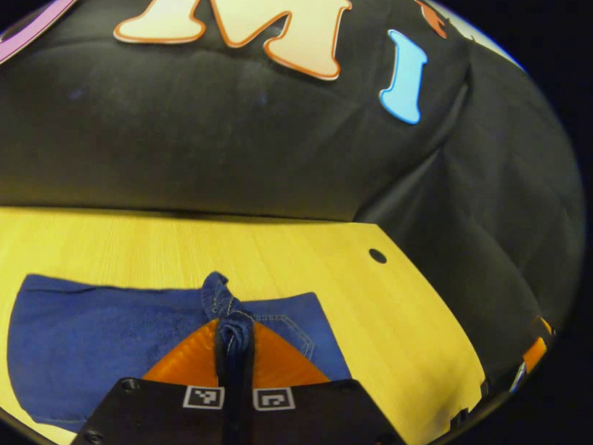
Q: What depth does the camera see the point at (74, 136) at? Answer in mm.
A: 174 mm
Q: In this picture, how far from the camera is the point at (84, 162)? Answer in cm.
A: 20.6 cm
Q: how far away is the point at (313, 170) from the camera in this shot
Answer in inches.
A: 15.7 in
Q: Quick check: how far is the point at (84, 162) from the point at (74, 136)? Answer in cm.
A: 4.8 cm
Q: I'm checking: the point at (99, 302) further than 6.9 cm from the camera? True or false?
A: True
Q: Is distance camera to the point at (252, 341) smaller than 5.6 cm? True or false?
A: False
